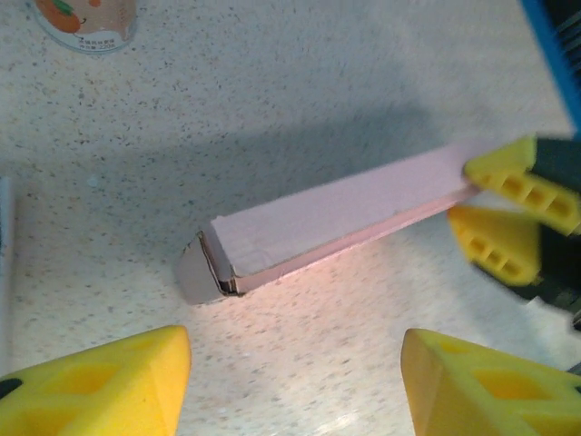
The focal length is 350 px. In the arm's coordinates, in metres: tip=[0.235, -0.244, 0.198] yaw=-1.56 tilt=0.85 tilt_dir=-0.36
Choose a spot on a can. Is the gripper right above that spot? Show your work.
Can: at (89, 26)
Where the gripper would land: (197, 334)
Offset right in the image: about -0.103 m
Offset up in the image: about 0.215 m
Image right, in the arm's axes = (cos(yaw), sin(yaw)) = (cos(-1.56), sin(-1.56)) = (0.011, -1.000)
Image up, in the arm's axes = (-sin(yaw), cos(yaw)) = (1.000, 0.011)
Move = offset right * image right + offset up * image up = -0.103 * (0.011, -1.000) + 0.215 * (1.000, 0.011) = (0.214, 0.105) m
New position = tip + move = (0.235, -0.244) + (0.214, 0.105) = (0.449, -0.139) m
Length of the move = sqrt(0.214^2 + 0.105^2) = 0.238 m
Lined up (within 0.02 m)? 0.238 >= 0.02, so no
